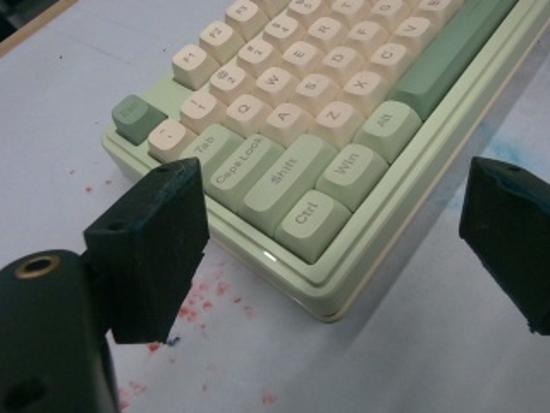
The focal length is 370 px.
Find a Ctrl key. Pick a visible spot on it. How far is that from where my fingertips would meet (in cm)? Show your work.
Where the fingertips would meet: pixel (333, 190), depth ≈ 10.8 cm
Ctrl key: pixel (311, 224), depth ≈ 12.2 cm
Ahead = object depth - fingertip depth = 12.2 - 10.8 = 1.4 cm
Right of the fingertips ≈ -0.6 cm
Down from the fingertips ≈ 1.0 cm
Total distance = √(ahead² + right² + down²) = √(1.4² + (-0.6)² + 1.0²) = 1.8 cm
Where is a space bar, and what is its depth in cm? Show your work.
Position in the image: (427, 81)
Edges: (438, 36), (470, 62)
Span in the image = √((470 - 438)² + (62 - 36)²) = 41 px
Actual span ≈ 1.7 cm
Distance from the camera = focal length · actual span / span in the image = 370 · 1.7 / 41 = 15.3 cm
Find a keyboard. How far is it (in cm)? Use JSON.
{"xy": [325, 97], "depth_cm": 15.3}
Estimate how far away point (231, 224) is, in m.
0.137
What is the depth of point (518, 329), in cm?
11.7
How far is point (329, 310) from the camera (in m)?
0.124
